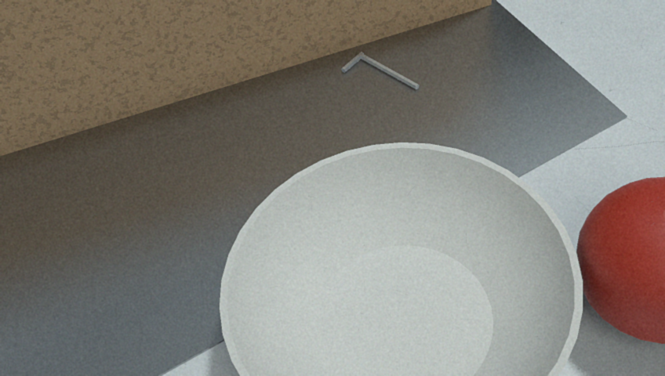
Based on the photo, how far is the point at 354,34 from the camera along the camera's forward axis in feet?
1.515

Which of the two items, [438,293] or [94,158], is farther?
[94,158]

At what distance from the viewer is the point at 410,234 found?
1.252 ft

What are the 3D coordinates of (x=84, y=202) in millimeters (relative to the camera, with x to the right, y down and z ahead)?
(-124, 7, 425)

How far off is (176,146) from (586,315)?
0.715 feet

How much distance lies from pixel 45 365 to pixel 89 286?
41 millimetres

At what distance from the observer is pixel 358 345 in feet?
1.165

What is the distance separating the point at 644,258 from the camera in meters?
0.307

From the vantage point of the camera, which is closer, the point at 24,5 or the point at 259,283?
the point at 259,283

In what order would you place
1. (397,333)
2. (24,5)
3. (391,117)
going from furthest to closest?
1. (391,117)
2. (24,5)
3. (397,333)

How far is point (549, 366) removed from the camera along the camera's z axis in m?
0.309

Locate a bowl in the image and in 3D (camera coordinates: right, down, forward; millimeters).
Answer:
(401, 272), at (30, 37, 374)

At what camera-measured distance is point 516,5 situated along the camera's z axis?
1.559ft

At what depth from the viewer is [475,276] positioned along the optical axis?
36.8 cm

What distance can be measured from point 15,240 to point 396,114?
19.8 centimetres

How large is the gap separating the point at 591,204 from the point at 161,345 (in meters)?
0.202

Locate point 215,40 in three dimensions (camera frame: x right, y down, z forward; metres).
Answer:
(-0.060, -0.076, 0.437)

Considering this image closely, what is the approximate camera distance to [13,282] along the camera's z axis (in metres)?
0.401
